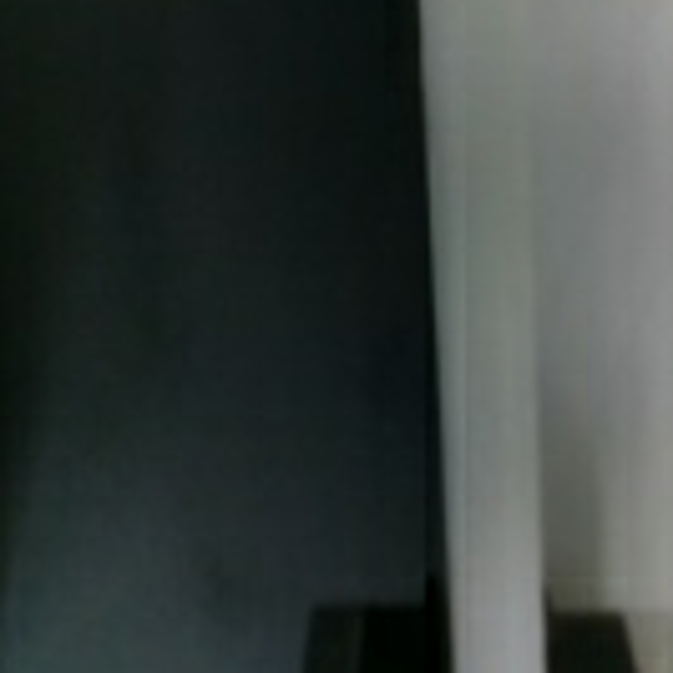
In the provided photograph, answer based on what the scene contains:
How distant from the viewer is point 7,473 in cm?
11.0

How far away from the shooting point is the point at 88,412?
107 mm

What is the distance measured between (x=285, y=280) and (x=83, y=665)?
0.138 ft

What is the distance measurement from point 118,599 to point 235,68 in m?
0.04

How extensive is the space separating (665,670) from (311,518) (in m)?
0.04

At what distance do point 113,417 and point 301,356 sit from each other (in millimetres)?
25

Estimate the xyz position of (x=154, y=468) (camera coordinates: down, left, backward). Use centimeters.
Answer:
(0.9, 2.3, -10.7)

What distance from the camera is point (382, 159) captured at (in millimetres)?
94

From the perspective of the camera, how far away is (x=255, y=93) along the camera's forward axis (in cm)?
9.6

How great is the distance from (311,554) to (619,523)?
0.04 meters

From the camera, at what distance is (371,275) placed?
0.10 metres

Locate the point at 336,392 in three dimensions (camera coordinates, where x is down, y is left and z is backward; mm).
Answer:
(4, 0, -102)

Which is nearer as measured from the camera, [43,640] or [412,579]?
[412,579]

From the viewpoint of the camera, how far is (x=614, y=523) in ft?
0.26

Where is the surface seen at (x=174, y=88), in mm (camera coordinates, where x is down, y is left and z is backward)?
(-17, 19, -97)

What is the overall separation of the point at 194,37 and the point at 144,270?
0.02m

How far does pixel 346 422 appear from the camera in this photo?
102 millimetres

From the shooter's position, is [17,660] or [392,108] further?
[17,660]

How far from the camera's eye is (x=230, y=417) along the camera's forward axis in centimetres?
10.4

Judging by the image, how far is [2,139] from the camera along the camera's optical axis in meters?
0.10
